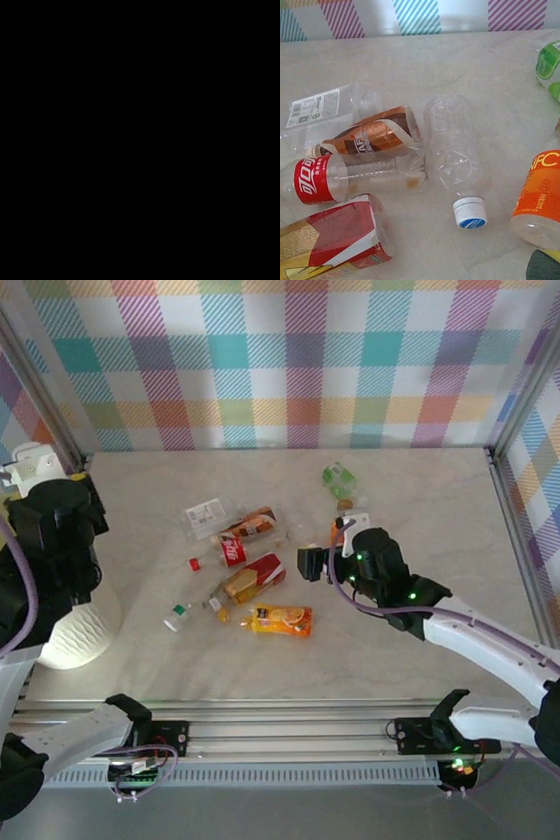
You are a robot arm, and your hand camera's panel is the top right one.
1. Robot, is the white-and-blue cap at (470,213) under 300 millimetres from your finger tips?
yes
